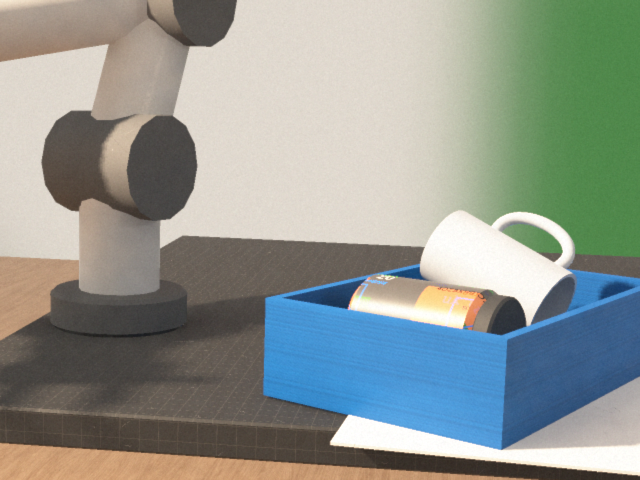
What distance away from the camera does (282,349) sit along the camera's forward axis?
86.3 cm

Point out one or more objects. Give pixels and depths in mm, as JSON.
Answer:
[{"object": "mug", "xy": [502, 262], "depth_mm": 913}]

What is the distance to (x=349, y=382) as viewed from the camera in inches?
32.69

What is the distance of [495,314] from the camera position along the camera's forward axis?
2.733ft

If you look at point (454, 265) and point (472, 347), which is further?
point (454, 265)

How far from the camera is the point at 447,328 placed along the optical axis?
78.1cm

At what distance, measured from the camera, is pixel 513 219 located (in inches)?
38.22

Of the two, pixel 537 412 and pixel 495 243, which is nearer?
pixel 537 412

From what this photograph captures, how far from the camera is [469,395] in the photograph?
77.4cm

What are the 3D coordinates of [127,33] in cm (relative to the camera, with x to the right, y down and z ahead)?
(-18.0, -19.3, 108.1)

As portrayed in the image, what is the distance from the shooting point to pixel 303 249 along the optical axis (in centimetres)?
163.3

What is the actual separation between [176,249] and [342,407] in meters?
0.797

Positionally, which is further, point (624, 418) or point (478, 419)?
point (624, 418)

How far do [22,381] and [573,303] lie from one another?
482mm

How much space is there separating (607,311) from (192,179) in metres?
0.420

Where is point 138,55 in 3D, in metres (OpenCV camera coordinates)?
(-0.169, -0.171, 1.076)

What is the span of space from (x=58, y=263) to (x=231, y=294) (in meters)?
4.543

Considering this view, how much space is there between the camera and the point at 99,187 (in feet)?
3.457
